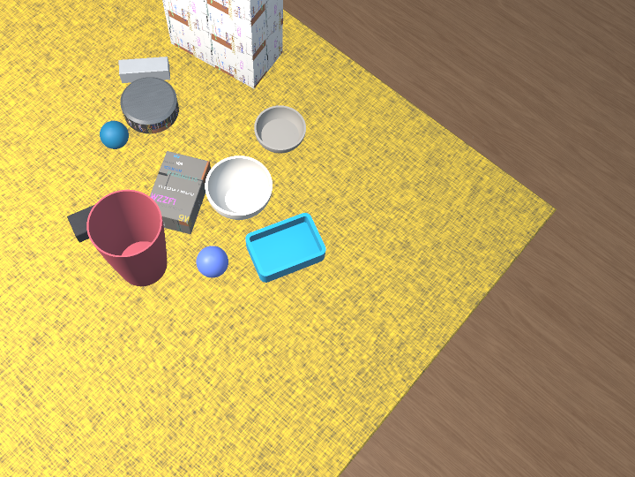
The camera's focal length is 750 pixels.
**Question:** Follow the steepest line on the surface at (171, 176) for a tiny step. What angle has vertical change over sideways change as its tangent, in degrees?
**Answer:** 0°.

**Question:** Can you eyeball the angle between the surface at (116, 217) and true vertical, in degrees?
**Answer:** 5°.

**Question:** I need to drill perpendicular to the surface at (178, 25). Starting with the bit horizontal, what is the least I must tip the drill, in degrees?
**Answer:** 0°.

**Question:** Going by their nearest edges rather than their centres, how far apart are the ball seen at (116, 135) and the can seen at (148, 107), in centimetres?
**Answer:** 1 cm.

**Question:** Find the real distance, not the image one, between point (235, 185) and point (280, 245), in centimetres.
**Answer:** 12 cm.

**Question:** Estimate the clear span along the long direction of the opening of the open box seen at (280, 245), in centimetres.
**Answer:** 9 cm.

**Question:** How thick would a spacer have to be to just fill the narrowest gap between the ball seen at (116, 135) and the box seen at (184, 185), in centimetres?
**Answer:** 7 cm.

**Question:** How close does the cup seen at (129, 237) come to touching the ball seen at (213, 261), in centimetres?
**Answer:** 4 cm.

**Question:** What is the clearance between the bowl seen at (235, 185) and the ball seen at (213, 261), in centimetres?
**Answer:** 4 cm.

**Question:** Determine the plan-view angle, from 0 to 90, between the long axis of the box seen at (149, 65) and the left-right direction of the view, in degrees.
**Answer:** 7°.

